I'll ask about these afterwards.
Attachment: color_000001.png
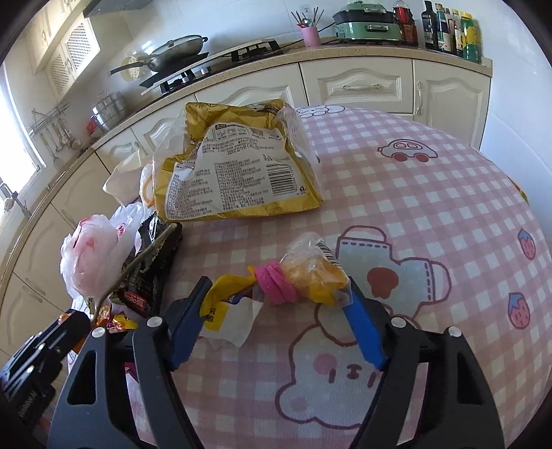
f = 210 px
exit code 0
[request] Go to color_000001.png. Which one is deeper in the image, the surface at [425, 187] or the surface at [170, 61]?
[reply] The surface at [170, 61].
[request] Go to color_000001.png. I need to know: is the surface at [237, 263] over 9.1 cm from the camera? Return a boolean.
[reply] True
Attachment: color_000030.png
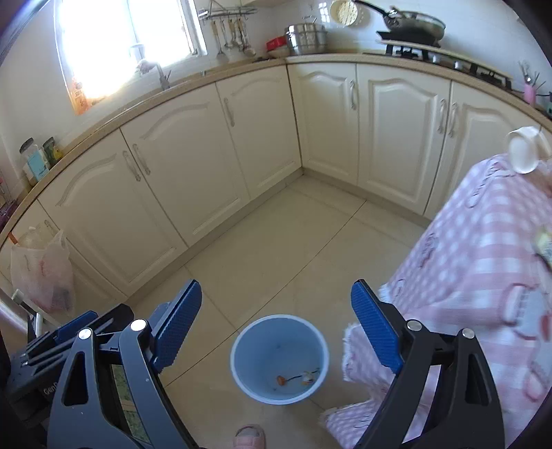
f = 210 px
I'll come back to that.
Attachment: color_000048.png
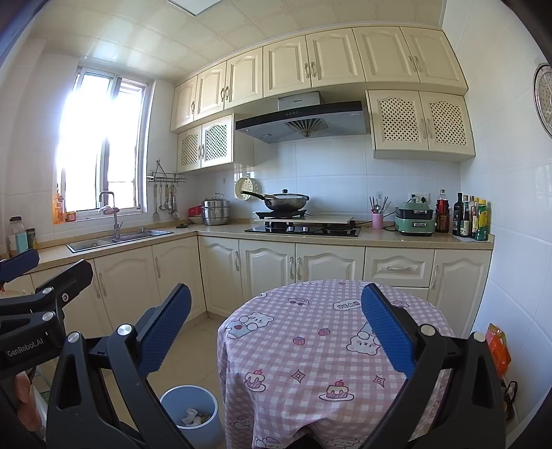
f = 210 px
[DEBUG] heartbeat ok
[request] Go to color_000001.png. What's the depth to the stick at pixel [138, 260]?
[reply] 13.8 cm.
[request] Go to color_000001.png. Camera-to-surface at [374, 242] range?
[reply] 14.0 cm.
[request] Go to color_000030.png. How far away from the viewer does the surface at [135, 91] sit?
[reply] 89.2 cm.
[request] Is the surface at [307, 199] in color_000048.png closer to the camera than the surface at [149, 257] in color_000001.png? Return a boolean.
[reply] False
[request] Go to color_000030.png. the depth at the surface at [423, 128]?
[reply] 64.1 cm.
